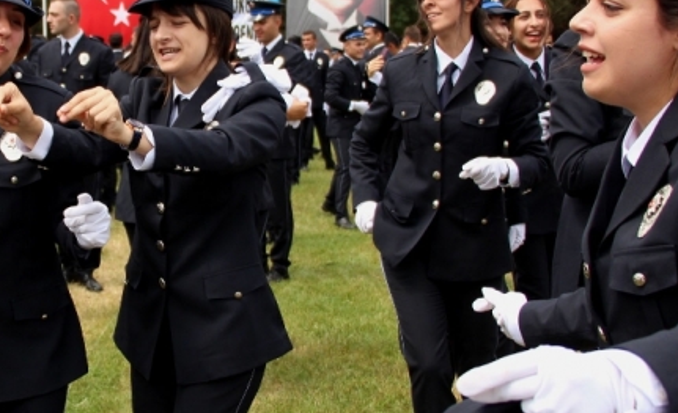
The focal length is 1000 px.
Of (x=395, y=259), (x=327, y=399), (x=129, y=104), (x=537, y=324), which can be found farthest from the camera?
(x=327, y=399)

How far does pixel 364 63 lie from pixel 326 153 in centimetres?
430

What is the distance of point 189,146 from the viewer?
9.63ft

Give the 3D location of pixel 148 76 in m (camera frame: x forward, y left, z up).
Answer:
(3.61, 0.69, 0.47)

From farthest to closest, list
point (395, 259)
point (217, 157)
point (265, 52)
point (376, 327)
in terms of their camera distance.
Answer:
point (265, 52) → point (376, 327) → point (395, 259) → point (217, 157)

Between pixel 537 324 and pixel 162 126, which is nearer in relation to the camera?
pixel 537 324

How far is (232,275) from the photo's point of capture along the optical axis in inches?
129

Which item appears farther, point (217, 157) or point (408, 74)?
point (408, 74)

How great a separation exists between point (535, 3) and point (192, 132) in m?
4.02

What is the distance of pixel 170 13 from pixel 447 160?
1.73 m

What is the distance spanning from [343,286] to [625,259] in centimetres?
698

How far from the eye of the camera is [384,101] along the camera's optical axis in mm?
4793

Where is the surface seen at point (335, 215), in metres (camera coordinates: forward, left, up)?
(12.57, 0.04, -0.12)

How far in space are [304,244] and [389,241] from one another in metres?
6.42

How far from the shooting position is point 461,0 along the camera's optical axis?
4.57 meters

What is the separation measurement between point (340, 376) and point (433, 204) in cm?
216

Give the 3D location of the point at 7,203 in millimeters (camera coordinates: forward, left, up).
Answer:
(3121, 1045, 10)

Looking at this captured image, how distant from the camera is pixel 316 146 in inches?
905

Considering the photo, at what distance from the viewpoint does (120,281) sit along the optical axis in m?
9.07

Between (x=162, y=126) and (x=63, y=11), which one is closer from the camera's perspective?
(x=162, y=126)

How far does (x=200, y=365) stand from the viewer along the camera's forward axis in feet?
10.4

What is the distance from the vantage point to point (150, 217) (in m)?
3.29

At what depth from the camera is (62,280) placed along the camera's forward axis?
10.9 feet
